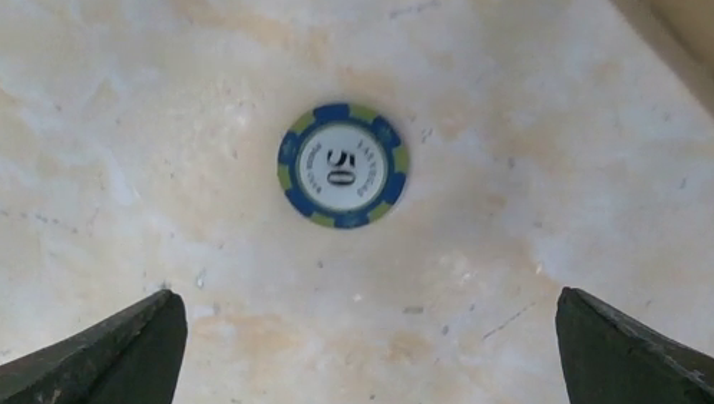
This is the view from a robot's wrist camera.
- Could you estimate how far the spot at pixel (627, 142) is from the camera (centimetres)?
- ~18.8 cm
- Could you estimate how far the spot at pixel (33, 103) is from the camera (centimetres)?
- ~19.4 cm
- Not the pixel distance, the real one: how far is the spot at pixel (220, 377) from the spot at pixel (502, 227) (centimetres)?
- ~11.0 cm
